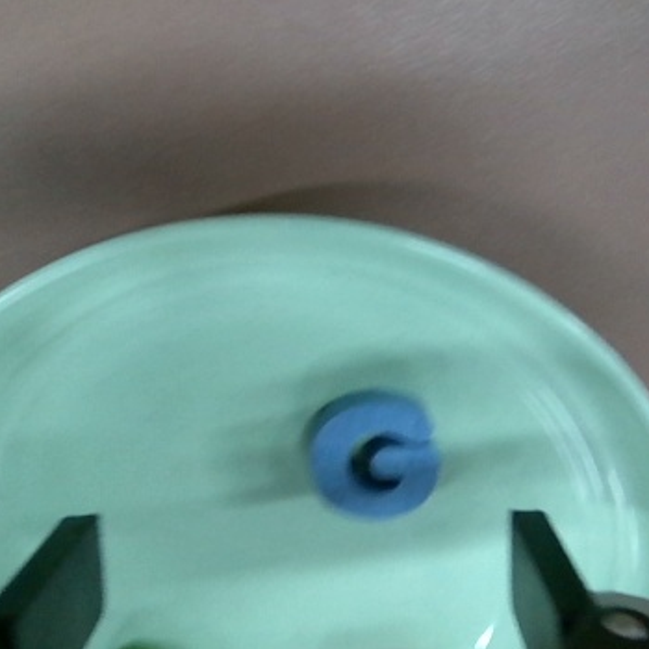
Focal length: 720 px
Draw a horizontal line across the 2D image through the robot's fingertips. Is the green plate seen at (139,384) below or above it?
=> above
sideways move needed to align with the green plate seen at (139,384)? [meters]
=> left: 0.040
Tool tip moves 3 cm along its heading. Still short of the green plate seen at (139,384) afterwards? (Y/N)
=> N
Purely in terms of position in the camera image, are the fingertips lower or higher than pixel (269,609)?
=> higher
